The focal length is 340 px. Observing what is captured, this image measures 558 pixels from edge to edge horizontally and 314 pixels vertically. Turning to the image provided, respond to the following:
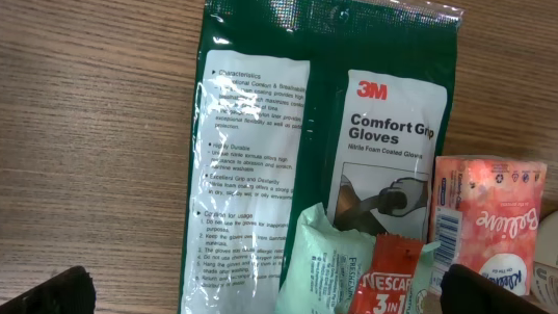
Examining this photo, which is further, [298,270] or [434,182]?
[434,182]

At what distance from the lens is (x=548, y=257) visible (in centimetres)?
18.8

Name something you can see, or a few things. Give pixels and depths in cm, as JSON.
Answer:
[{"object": "pale green sachet", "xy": [313, 281], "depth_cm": 14.4}]

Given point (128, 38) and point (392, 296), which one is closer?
point (392, 296)

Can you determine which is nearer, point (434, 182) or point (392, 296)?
point (392, 296)

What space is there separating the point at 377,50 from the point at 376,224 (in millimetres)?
92

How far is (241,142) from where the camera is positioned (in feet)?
0.541

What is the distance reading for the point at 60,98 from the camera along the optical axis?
0.164 m

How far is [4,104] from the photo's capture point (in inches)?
6.29

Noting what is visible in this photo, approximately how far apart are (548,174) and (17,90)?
0.985 feet

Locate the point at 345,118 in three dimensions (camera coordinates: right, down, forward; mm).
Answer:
(34, -20, 172)

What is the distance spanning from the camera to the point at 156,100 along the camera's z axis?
0.561ft

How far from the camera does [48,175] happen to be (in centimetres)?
16.4

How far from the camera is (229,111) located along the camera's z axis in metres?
0.164

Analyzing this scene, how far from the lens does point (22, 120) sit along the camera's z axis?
0.161 metres

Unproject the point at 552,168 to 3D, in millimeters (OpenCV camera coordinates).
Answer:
(168, 7, 210)

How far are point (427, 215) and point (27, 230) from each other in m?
0.207

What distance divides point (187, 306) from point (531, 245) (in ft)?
0.599
